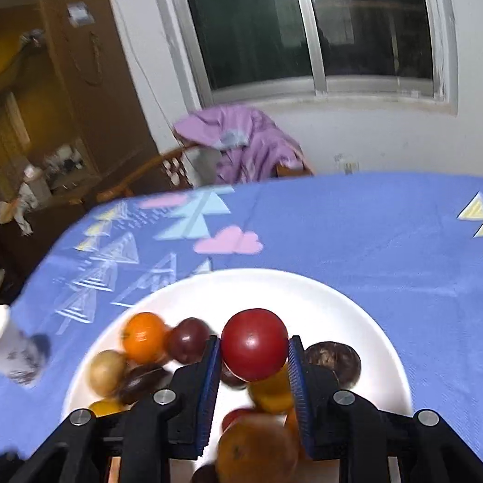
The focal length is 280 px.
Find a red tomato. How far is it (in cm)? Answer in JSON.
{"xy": [254, 337], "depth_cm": 11.8}
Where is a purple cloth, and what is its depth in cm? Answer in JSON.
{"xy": [252, 146], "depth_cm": 84.7}
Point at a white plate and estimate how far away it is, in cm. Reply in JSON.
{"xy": [316, 312], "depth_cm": 22.2}
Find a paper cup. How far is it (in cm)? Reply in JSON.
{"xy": [21, 358], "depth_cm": 22.2}
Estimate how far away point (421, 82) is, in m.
0.867
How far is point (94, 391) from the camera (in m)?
0.183
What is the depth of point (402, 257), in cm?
27.3
